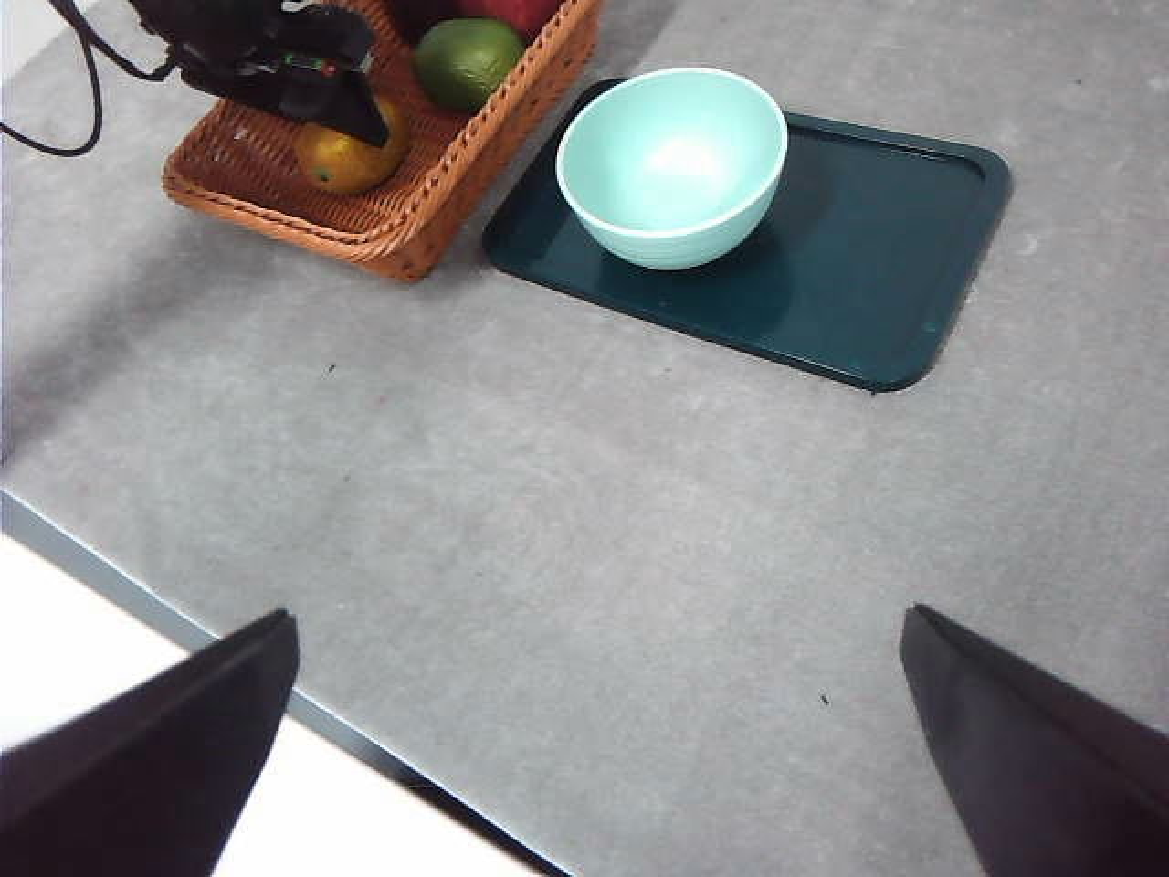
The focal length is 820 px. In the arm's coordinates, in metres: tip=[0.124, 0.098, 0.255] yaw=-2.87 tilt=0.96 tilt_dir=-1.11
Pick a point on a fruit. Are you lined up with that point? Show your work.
Fruit: pixel (347, 161)
Going straight down, the gripper lands at: (756, 835)
Error right in the picture ≈ -0.200 m
Error up in the picture ≈ 0.359 m
Picture right, in the arm's axes = (cos(yaw), sin(yaw)) = (cos(-2.87), sin(-2.87)) = (-0.963, -0.268)
Picture up, in the arm's axes = (-sin(yaw), cos(yaw)) = (0.268, -0.963)
Move = error right · picture right + error up · picture up = -0.200 · (-0.963, -0.268) + 0.359 · (0.268, -0.963) = (0.289, -0.292) m
New position = tip + move = (0.124, 0.098) + (0.289, -0.292) = (0.413, -0.194) m
Length of the move = √(0.289² + (-0.292)²) = 0.411 m
Lined up (within 0.02 m)? 0.411 ≥ 0.02, so no
